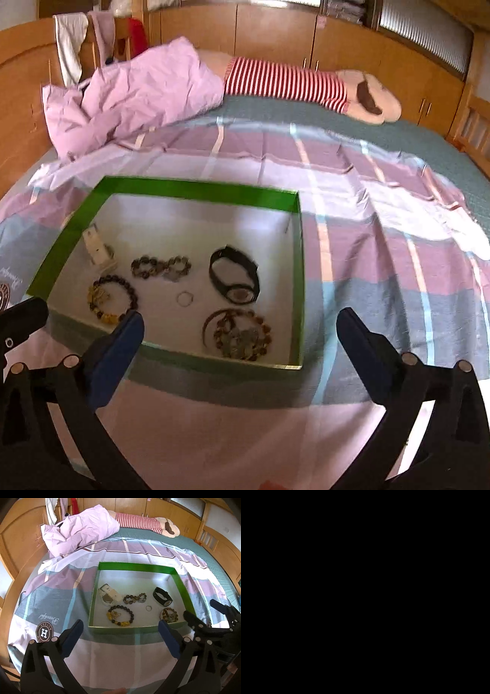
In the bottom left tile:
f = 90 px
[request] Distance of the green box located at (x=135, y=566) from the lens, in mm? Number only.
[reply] 300
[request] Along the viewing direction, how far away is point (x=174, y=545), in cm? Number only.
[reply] 65
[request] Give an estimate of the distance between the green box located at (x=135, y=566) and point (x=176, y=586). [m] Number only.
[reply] 0.17
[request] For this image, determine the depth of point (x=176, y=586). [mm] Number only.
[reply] 290
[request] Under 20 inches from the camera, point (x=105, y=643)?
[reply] Yes
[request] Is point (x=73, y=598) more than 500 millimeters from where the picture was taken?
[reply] No
